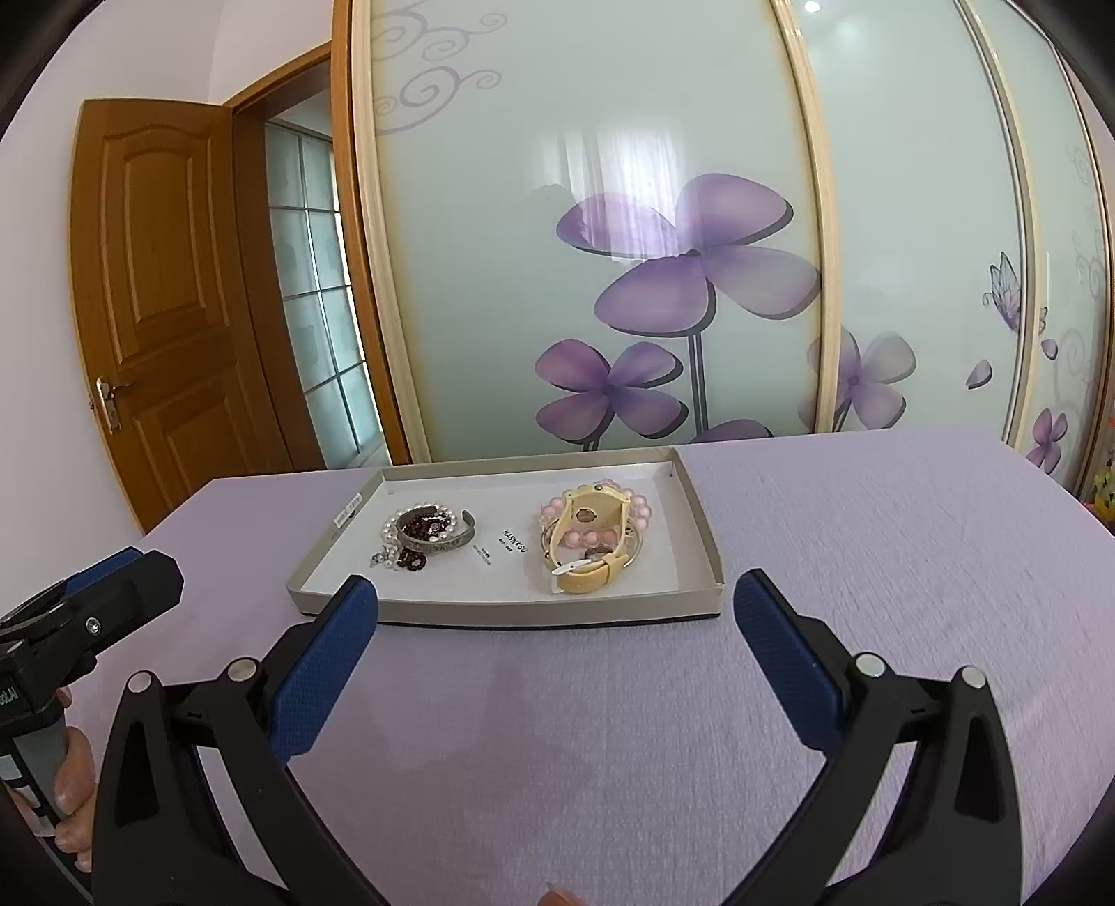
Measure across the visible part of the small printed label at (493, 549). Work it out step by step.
Real size ≈ 3.6 cm
Edges: (477, 556), (521, 539)
Size in the image = √((521 − 477)² + (556 − 539)²) = 47 px
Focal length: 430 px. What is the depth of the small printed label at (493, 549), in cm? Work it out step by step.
Distance = focal length × real size / size in the image = 430 × 3.6 / 47 = 32.9 cm
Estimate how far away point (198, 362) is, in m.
1.10
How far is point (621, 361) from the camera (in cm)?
75.2
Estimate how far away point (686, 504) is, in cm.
33.4
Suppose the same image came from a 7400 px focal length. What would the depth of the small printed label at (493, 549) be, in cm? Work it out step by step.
Distance = focal length × real size / size in the image = 7400 × 3.6 / 47 = 566.8 cm
